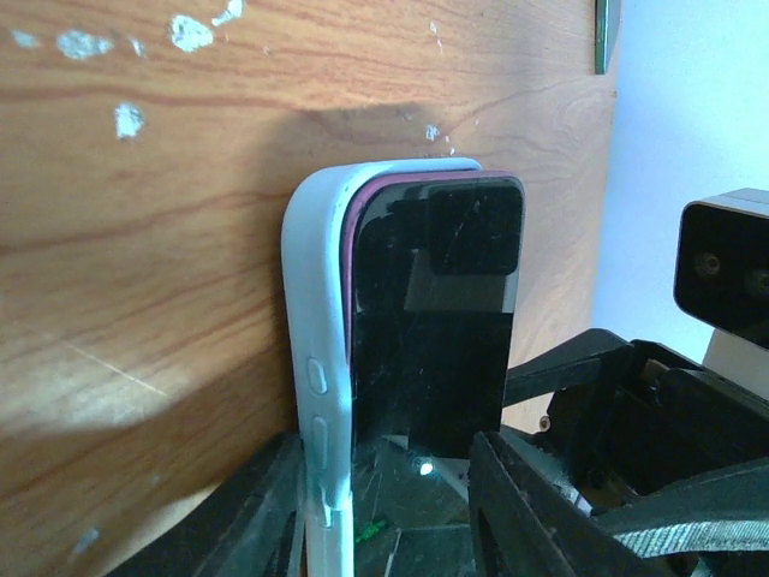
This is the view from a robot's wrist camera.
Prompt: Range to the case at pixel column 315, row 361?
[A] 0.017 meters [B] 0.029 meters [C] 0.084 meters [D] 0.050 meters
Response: C

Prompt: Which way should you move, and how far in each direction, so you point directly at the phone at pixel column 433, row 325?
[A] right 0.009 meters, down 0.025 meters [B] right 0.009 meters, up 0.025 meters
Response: B

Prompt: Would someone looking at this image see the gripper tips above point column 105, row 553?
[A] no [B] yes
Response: B

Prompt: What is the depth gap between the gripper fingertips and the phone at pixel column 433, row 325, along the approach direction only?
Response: 0.011 meters

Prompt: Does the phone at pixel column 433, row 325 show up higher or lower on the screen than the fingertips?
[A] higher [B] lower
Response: A

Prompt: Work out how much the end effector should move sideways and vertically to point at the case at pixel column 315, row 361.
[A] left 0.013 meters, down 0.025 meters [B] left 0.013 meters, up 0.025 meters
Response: B

